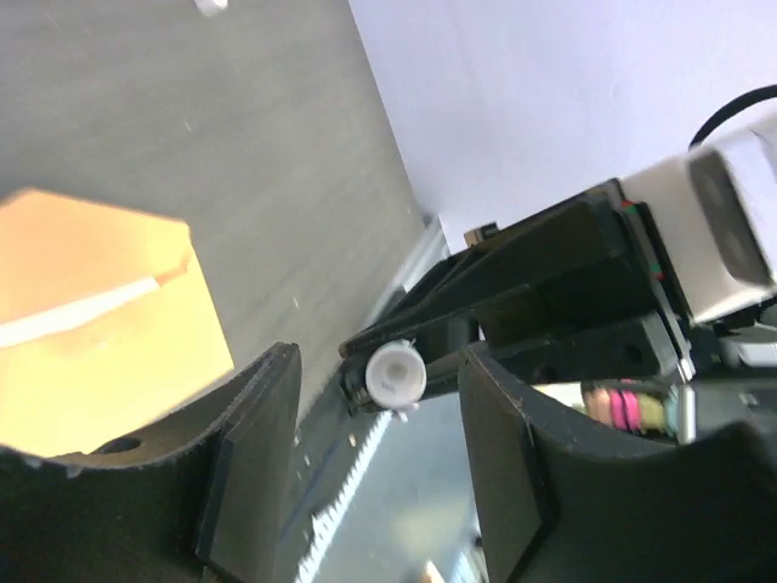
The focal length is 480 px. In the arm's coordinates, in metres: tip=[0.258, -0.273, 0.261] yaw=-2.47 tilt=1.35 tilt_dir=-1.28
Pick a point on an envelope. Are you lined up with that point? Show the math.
Envelope: pixel (112, 337)
Going straight down, the gripper lands at: (11, 380)
Offset right in the image ~ 0.053 m
Offset up in the image ~ 0.033 m
Image right, in the arm's axes = (cos(yaw), sin(yaw)) = (cos(-2.47), sin(-2.47)) = (-0.783, -0.622)
Image up, in the arm's axes = (-sin(yaw), cos(yaw)) = (0.622, -0.783)
Move = offset right * image right + offset up * image up = 0.053 * (-0.783, -0.622) + 0.033 * (0.622, -0.783) = (-0.021, -0.059) m
Target = tip + move = (0.258, -0.273) + (-0.021, -0.059) = (0.237, -0.332) m
Length of the move = sqrt((-0.021)**2 + (-0.059)**2) = 0.063 m
Lined up (within 0.02 m)? 0.063 >= 0.02, so no
